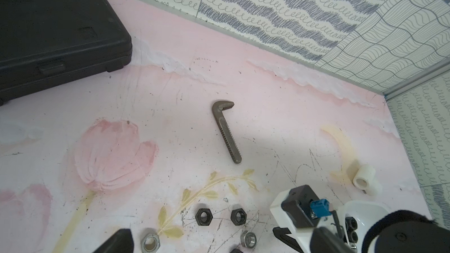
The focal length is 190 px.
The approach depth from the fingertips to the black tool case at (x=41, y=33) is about 245 millimetres.
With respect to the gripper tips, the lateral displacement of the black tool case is 264 millimetres to the left.
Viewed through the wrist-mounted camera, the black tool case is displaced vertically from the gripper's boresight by 83 millimetres up.
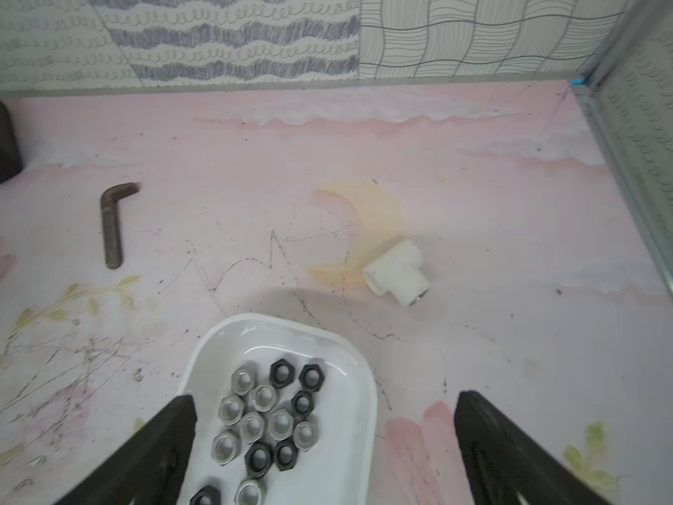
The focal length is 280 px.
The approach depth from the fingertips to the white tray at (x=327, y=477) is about 83 millimetres.
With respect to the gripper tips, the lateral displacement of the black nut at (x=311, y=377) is 13 millimetres to the left.
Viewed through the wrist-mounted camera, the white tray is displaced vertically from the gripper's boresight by 204 millimetres down.
